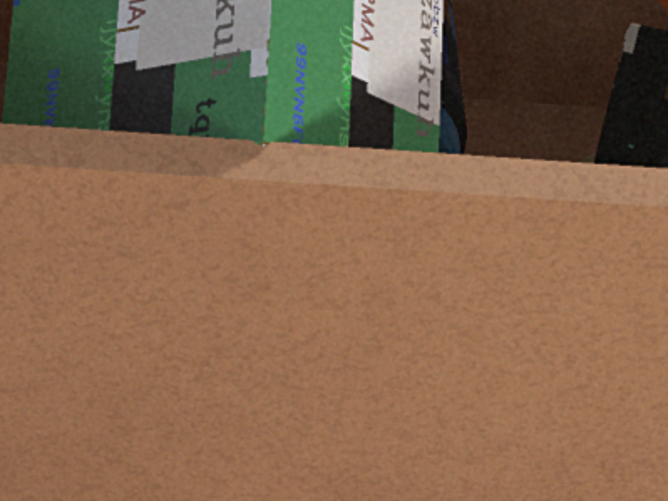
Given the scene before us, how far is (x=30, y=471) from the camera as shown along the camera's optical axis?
0.352 meters

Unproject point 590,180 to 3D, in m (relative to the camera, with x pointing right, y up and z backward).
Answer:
(0.050, 0.014, -0.278)

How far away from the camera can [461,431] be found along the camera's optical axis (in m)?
0.339

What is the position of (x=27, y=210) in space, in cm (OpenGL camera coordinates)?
(-5.9, 0.8, -27.6)

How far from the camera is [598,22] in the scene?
22.39 inches

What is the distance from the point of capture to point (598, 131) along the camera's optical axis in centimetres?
59.7

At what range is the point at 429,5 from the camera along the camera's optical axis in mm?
330

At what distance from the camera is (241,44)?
282 millimetres

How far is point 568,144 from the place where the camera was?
0.590m

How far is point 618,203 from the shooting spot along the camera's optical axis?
0.902 feet

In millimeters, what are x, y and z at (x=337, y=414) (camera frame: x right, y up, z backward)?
(1, -38, -333)

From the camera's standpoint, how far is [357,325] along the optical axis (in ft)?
1.003
